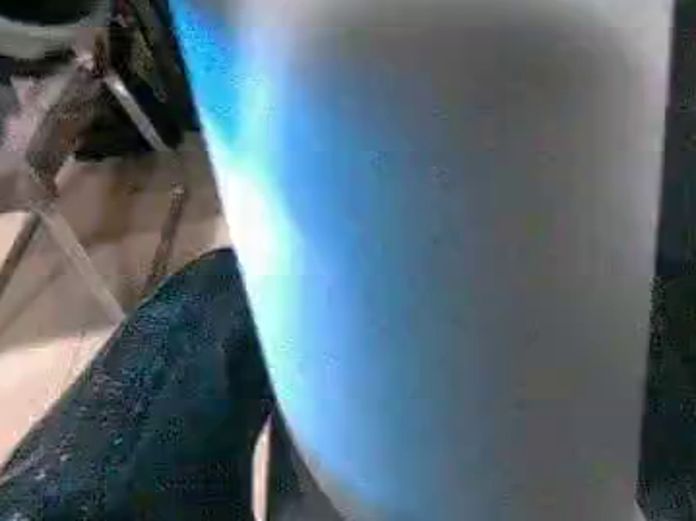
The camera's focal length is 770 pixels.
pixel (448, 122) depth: 5.4 centimeters
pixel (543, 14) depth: 5.0 centimeters
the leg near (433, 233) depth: 5.9 centimeters
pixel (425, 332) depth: 6.4 centimeters
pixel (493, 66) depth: 5.2 centimeters
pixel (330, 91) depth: 5.4 centimeters
